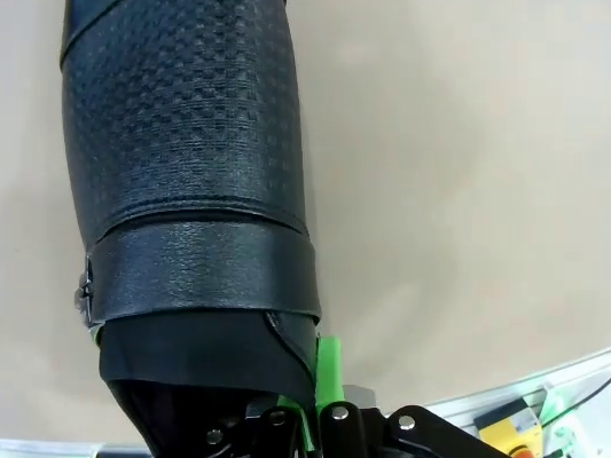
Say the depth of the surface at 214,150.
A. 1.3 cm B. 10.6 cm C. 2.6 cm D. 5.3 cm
B
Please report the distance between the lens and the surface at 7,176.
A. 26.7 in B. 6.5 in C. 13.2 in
B
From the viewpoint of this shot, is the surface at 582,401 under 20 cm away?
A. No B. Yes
A
